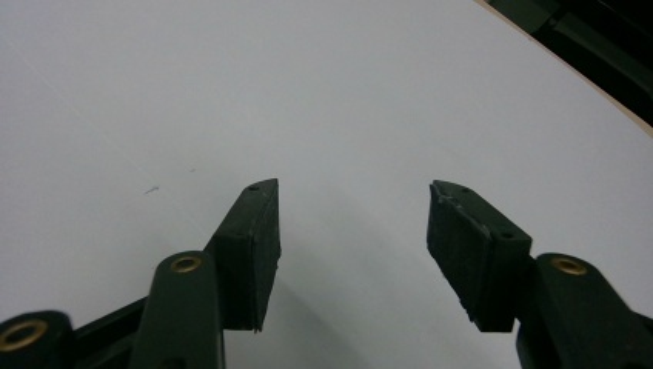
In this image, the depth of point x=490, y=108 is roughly 26.3 cm.
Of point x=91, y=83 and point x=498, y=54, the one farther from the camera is point x=498, y=54.
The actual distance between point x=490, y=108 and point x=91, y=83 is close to 26.4 cm.
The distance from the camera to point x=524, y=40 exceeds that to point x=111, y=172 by 21.4 cm.
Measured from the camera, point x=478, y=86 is 27.4 cm away.
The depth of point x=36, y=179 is 13.0 cm.
